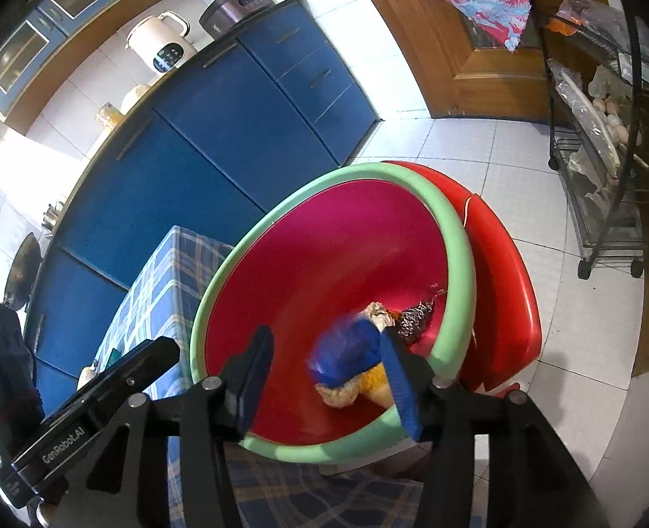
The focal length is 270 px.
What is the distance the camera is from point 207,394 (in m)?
0.070

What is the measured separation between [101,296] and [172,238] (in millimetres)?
460

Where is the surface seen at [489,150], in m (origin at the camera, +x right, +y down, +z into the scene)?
(0.604, -0.419, 0.771)

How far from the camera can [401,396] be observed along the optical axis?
3.26 inches

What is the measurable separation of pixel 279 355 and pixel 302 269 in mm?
110

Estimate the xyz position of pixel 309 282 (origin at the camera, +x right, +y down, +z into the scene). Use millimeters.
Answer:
(-19, 23, 334)

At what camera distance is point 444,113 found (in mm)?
939

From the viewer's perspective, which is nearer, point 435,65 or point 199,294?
point 199,294

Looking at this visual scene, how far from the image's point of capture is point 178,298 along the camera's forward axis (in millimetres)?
278

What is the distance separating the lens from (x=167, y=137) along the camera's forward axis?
23.70 inches

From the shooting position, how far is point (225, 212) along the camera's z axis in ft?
2.650

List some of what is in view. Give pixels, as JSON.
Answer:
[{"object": "blurred blue scrap", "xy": [347, 349]}]

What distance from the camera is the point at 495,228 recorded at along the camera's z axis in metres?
0.172

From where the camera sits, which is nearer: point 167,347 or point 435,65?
point 167,347

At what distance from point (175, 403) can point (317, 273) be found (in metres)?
0.268

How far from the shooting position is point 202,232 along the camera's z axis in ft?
2.523

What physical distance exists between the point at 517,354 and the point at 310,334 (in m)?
0.259

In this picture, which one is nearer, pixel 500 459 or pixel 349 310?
pixel 500 459
